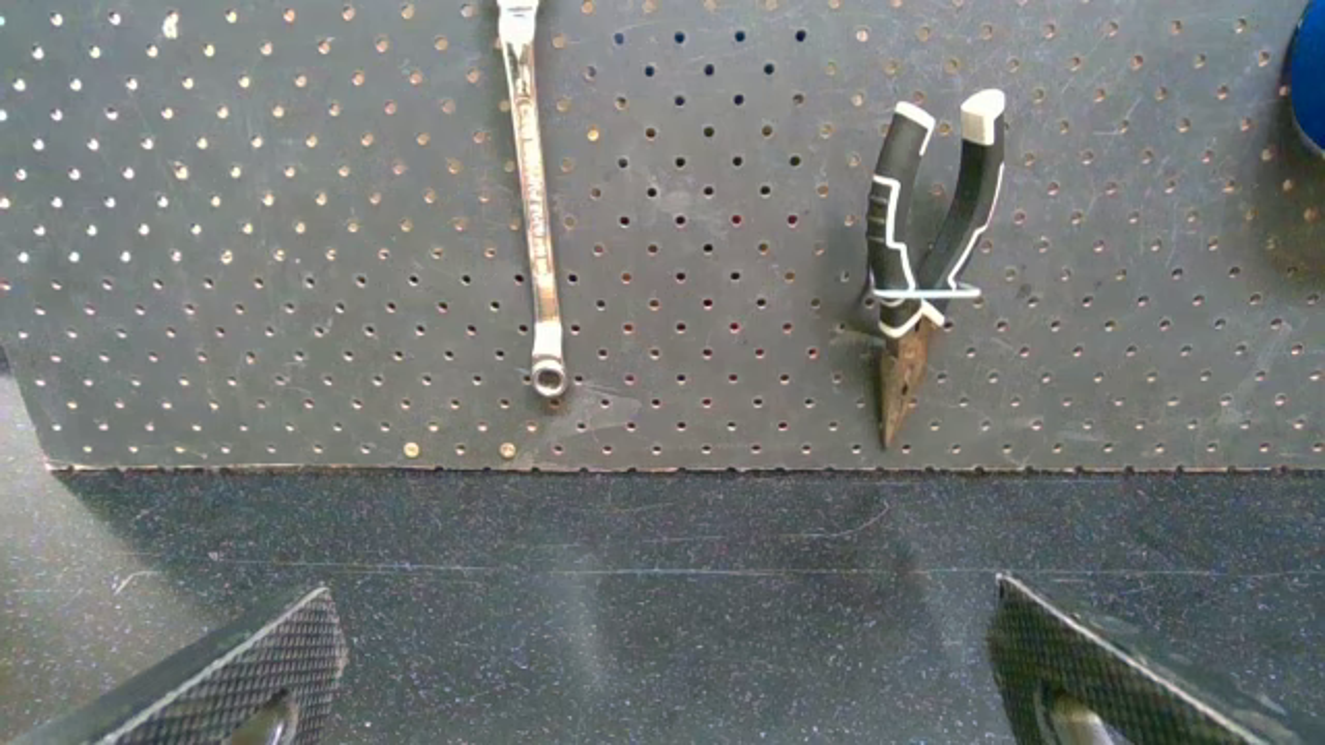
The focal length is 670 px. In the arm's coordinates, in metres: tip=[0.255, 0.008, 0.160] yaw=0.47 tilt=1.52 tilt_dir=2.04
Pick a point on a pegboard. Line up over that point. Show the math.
Pegboard: at (272, 311)
Spot straight below the gripper: below the picture
Error right in the picture ≈ -0.205 m
Error up in the picture ≈ 0.232 m
Picture right, in the arm's axes = (cos(yaw), sin(yaw)) = (cos(0.47), sin(0.47)) = (0.892, 0.453)
Picture up, in the arm's axes = (-sin(yaw), cos(yaw)) = (-0.453, 0.892)
Move = error right × picture right + error up × picture up = -0.205 × (0.892, 0.453) + 0.232 × (-0.453, 0.892) = (-0.288, 0.114) m
New position = tip + move = (0.255, 0.008) + (-0.288, 0.114) = (-0.033, 0.122) m
Length of the move = √((-0.288)² + 0.114²) = 0.310 m
Already lined up (within 0.02 m)? 0.310 ≥ 0.02, so no
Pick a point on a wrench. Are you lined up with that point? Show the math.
Wrench: at (535, 197)
Spot straight below the gripper: below the picture
Error right in the picture ≈ -0.066 m
Error up in the picture ≈ 0.237 m
Picture right, in the arm's axes = (cos(yaw), sin(yaw)) = (cos(0.47), sin(0.47)) = (0.892, 0.453)
Picture up, in the arm's axes = (-sin(yaw), cos(yaw)) = (-0.453, 0.892)
Move = error right × picture right + error up × picture up = -0.066 × (0.892, 0.453) + 0.237 × (-0.453, 0.892) = (-0.166, 0.182) m
New position = tip + move = (0.255, 0.008) + (-0.166, 0.182) = (0.089, 0.190) m
Length of the move = √((-0.166)² + 0.182²) = 0.246 m
Lined up (within 0.02 m)? 0.246 ≥ 0.02, so no
